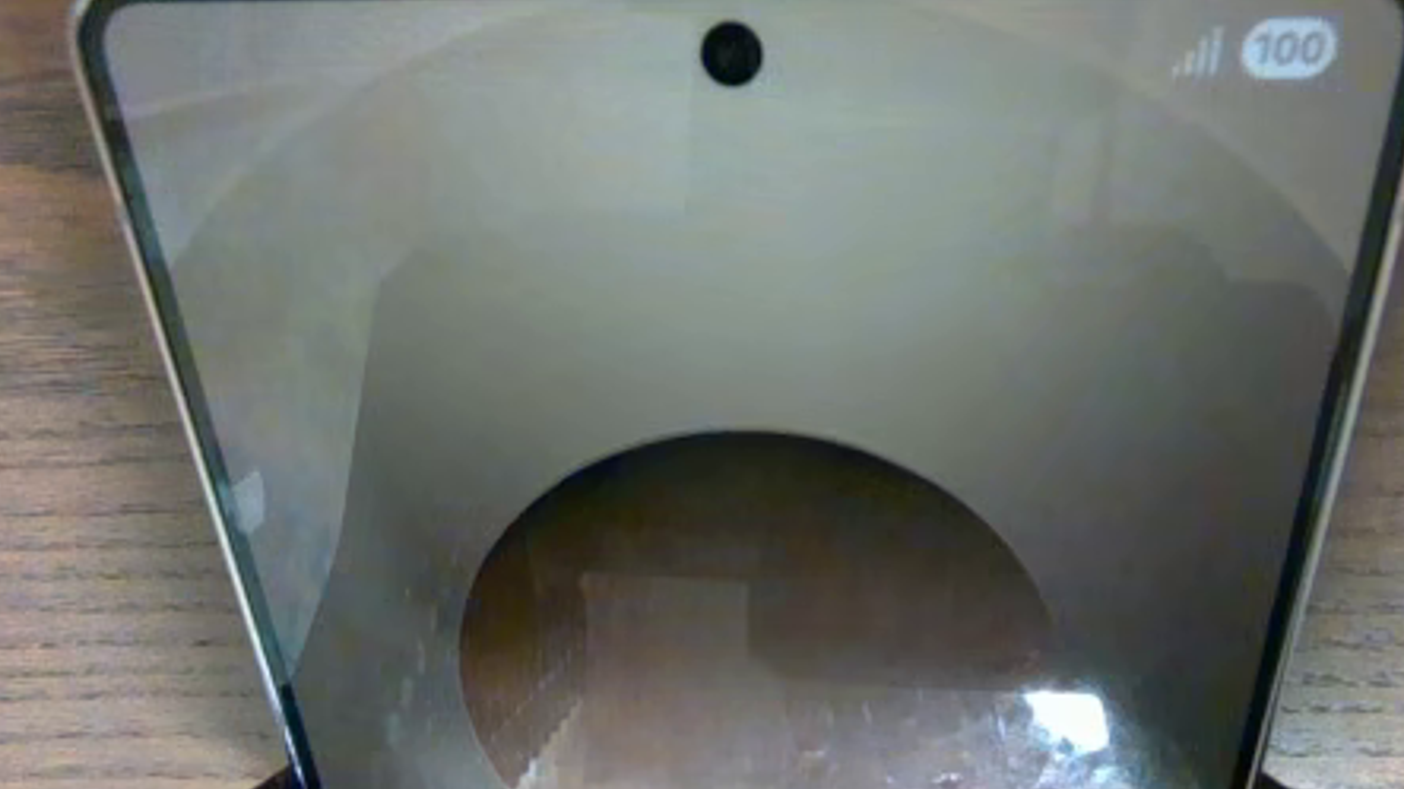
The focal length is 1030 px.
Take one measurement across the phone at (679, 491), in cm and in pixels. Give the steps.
Physical size ≈ 7.8 cm
Edges: (209, 497), (1331, 485)
Size in the image = √((1331 − 209)² + (497 − 485)²) = 1122 px
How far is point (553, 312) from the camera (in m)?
0.066
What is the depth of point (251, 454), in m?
0.071
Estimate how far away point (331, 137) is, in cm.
6.1
